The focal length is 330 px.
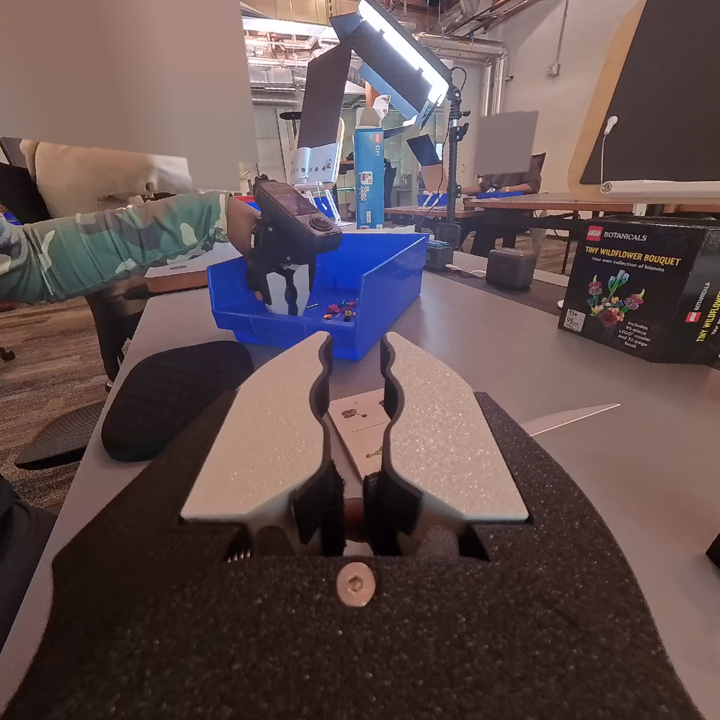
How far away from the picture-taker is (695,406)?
0.917 feet

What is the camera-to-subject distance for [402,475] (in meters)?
0.072

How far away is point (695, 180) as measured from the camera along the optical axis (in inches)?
13.84

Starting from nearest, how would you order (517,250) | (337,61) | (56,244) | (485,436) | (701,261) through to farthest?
(485,436), (701,261), (56,244), (517,250), (337,61)

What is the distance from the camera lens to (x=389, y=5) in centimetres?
423.3

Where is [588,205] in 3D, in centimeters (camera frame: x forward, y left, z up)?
(156.0, -108.7, 73.9)

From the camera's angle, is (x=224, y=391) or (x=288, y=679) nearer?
(x=288, y=679)

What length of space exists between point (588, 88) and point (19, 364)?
242.51 inches

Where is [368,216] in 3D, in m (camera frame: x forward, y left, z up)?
(0.902, -0.022, 0.394)

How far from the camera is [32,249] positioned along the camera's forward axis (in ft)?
1.237

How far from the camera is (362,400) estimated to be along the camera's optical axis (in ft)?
1.020

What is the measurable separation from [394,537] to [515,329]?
0.341 metres

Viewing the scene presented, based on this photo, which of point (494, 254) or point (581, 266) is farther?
point (494, 254)

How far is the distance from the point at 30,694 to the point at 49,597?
19.6 centimetres

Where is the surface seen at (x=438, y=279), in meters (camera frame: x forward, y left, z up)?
(0.675, -0.160, 0.165)

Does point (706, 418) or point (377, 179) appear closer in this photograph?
point (706, 418)

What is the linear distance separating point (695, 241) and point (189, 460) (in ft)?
1.373

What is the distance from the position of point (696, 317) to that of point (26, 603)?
0.542 metres

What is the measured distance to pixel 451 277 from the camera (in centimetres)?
68.8

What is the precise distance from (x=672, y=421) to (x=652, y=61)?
17.02 inches

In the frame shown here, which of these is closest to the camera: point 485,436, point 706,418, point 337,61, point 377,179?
point 485,436

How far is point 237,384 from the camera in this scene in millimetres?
324

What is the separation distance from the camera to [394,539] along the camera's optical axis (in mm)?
190
